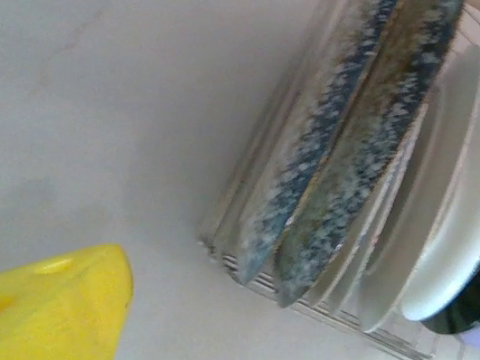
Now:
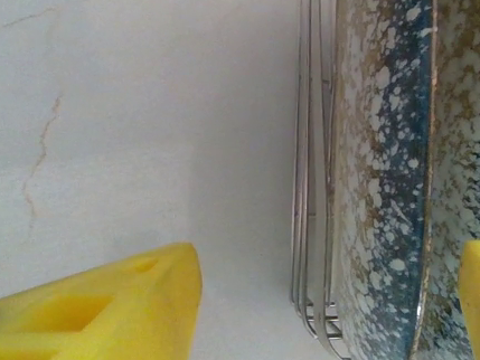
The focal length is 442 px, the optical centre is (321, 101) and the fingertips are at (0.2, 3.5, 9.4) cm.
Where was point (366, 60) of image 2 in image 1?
[334, 58]
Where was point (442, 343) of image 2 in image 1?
[303, 253]
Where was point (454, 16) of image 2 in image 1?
[392, 62]
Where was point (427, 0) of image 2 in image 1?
[377, 38]
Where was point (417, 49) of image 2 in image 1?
[362, 59]
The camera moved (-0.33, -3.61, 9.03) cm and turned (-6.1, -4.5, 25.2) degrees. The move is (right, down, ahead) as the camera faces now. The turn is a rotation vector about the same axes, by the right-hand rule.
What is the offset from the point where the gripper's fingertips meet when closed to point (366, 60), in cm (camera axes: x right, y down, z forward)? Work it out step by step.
Same point in image 1: (334, 58)
Lens distortion: small
Corrected for the turn = (334, 58) rotated by (6.1, 4.5, -25.2) degrees = (338, 2)
Parallax in y = 2 - 60 = -58 px
Pixels from centre = 2 - 101 = -99 px
Depth = (focal length * move down - pixels from centre * move ahead) / parallax = (442 * (-3.61) - (-99) * 9.03) / (-58) = (-1595.62 - (-893.97)) / (-58) = -701.65 / (-58) = 12.1 cm
Right of the camera = (x - centre x) * depth / focal length = (366 - 321) * 12.1 / 442 = 1.2 cm
Down from the camera = (y - centre y) * depth / focal length = (60 - 101) * 12.1 / 442 = -1.1 cm
Offset = (right, down, depth) - fingertips = (1.2, -1.1, 12.1) - (0.2, 3.5, 9.4) = (1.0, -4.6, 2.7) cm
Between the fingers? no
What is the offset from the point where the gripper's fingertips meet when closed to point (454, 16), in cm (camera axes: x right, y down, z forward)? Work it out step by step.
Same point in image 1: (392, 62)
Lens distortion: small
Corrected for the turn = (392, 62) rotated by (6.1, 4.5, -25.2) degrees = (394, -21)
Parallax in x = 394 - 454 = -60 px
Pixels from centre = 394 - 321 = 73 px
Depth = (focal length * move right - pixels from centre * move ahead) / parallax = (442 * (-0.33) - 73 * 9.03) / (-60) = (-145.86 - 659.19) / (-60) = -805.05 / (-60) = 13.4 cm
Right of the camera = (x - centre x) * depth / focal length = (454 - 321) * 13.4 / 442 = 4.0 cm
Down from the camera = (y - centre y) * depth / focal length = (16 - 101) * 13.4 / 442 = -2.6 cm
Offset = (right, down, depth) - fingertips = (4.0, -2.6, 13.4) - (0.2, 3.5, 9.4) = (3.8, -6.1, 4.0) cm
Between the fingers? no
